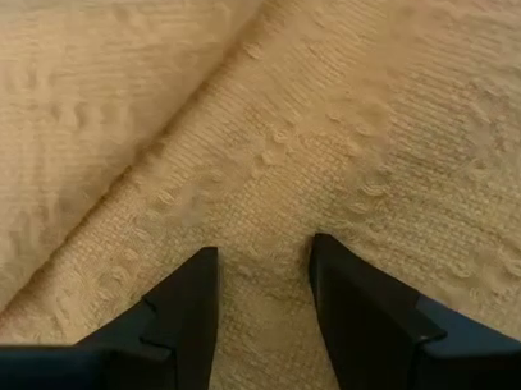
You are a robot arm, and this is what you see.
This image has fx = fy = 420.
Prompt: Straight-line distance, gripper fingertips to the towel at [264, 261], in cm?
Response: 0.6 cm

